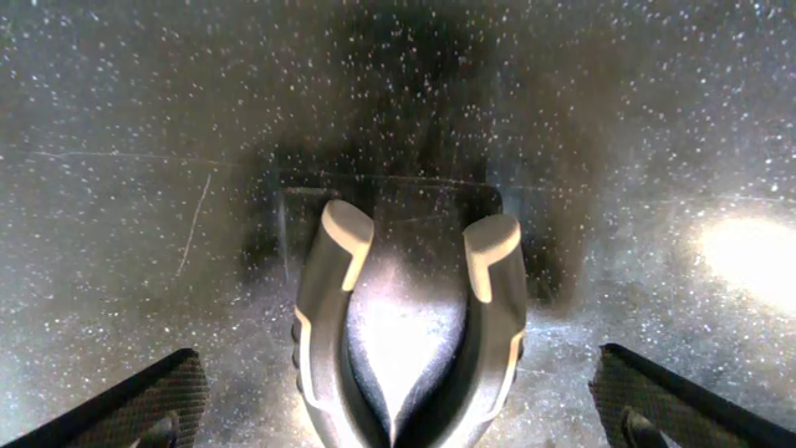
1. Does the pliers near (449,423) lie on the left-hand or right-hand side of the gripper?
right
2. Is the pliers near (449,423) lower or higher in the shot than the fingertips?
lower
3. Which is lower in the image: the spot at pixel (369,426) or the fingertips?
the spot at pixel (369,426)
